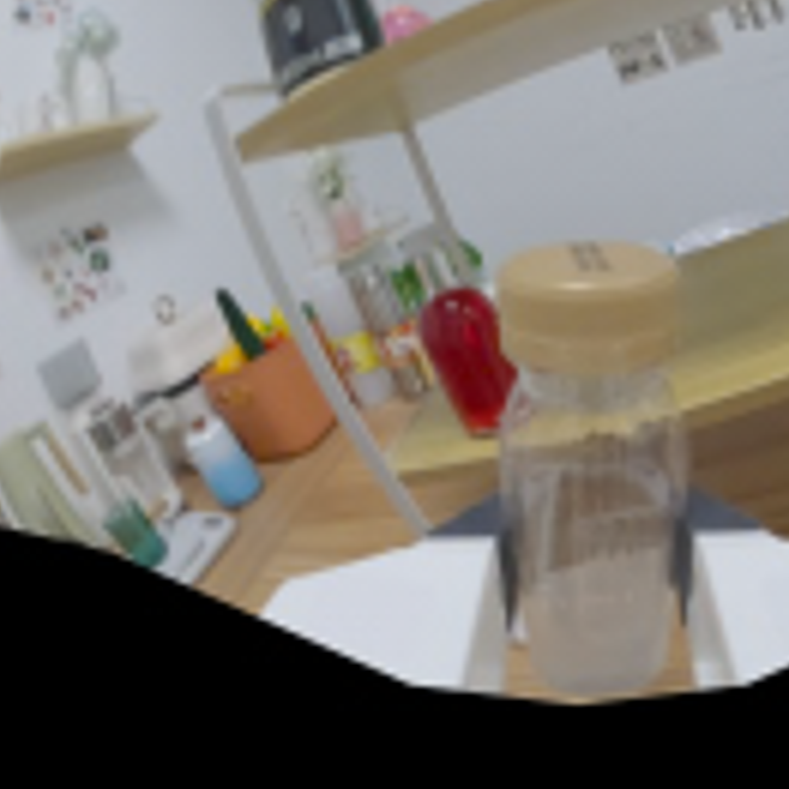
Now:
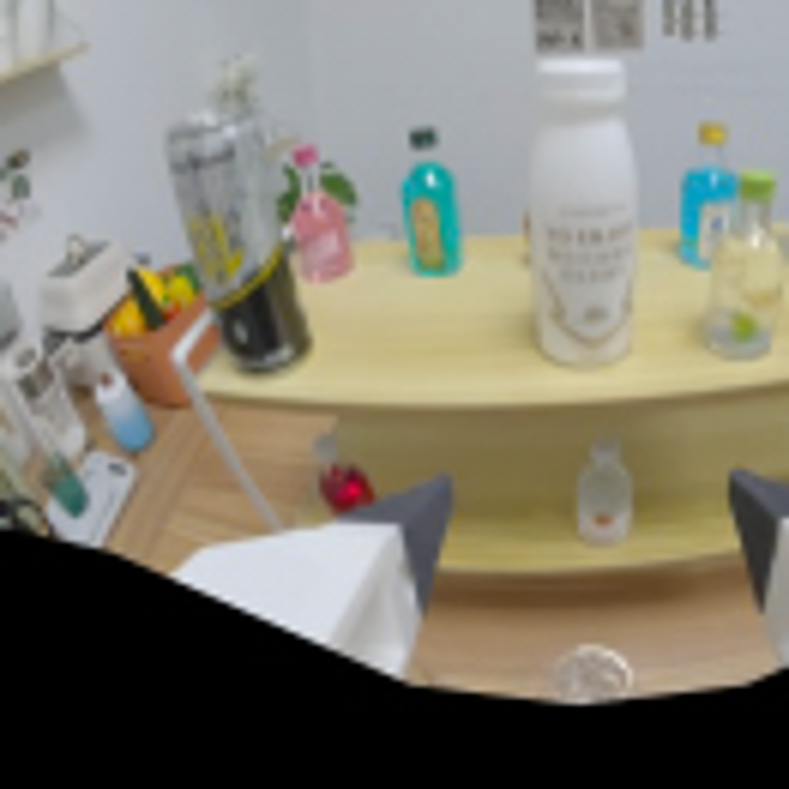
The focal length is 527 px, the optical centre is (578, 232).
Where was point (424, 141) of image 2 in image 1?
out of view
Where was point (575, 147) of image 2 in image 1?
out of view
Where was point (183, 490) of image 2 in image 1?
[289, 531]
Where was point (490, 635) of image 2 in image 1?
hidden
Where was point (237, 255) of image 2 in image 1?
out of view
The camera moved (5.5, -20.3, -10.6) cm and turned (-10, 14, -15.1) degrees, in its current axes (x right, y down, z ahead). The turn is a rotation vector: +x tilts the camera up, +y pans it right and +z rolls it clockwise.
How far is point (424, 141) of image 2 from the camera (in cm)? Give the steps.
In image 1: out of view, so can't triangulate
Estimated depth ≈ 33.4 cm
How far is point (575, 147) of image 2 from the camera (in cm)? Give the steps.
In image 1: out of view, so can't triangulate
Estimated depth ≈ 22.6 cm
